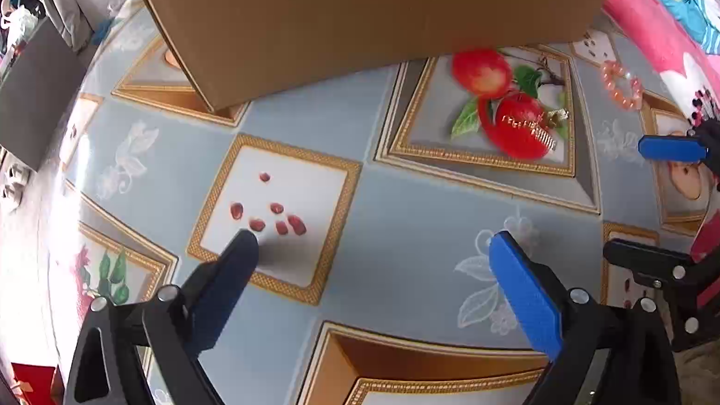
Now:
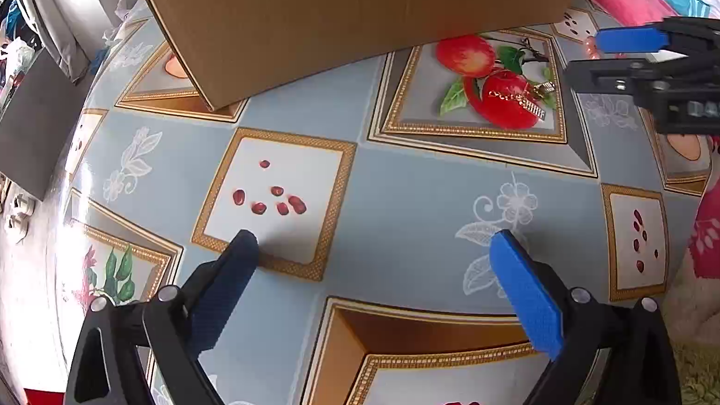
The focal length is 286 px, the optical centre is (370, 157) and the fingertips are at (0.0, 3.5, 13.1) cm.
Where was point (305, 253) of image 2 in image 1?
[303, 276]
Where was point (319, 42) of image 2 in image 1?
[329, 49]
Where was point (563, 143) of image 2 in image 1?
[570, 177]
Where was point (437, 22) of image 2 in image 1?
[454, 35]
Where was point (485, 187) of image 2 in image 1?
[489, 220]
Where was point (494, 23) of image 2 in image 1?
[513, 39]
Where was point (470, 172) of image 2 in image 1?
[475, 203]
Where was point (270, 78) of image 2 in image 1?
[274, 82]
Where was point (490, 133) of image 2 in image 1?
[500, 162]
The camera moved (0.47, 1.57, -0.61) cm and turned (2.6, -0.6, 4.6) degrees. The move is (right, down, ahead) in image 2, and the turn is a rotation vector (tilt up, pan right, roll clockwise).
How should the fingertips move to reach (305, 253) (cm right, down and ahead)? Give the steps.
Match in image 1: (303, 276)
Lens distortion: too large to triangulate
Estimated depth ~ 11.1 cm
Right of the camera ~ -2.7 cm
Down from the camera ~ 4.0 cm
Offset = (right, down, depth) - fingertips = (-2.7, 4.0, 11.1) - (0.0, 3.5, 13.1) = (-2.7, 0.5, -2.0) cm
Between the fingers? maybe
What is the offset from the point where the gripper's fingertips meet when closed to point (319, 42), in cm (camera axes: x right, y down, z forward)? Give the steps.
Match in image 1: (329, 49)
Lens distortion: too large to triangulate
Estimated depth ~ 14.1 cm
Right of the camera ~ -2.7 cm
Down from the camera ~ -6.1 cm
Offset = (right, down, depth) - fingertips = (-2.7, -6.1, 14.1) - (0.0, 3.5, 13.1) = (-2.7, -9.6, 1.0) cm
Between the fingers? no
